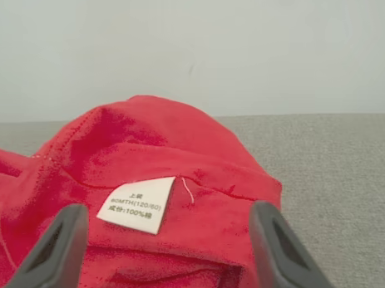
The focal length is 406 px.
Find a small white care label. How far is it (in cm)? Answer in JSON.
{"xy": [137, 204], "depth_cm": 17.3}
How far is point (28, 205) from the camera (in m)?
0.176
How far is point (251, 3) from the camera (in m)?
0.493
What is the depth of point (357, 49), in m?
0.502
